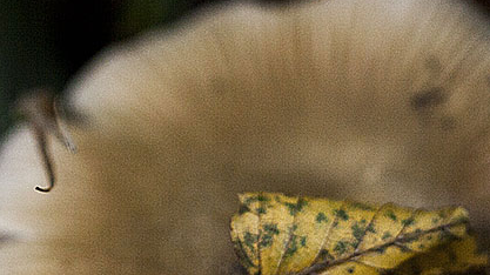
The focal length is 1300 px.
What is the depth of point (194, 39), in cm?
19.1
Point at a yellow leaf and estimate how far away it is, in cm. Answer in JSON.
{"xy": [343, 246], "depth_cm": 15.0}
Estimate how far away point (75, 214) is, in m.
0.17
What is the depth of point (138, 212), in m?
0.17
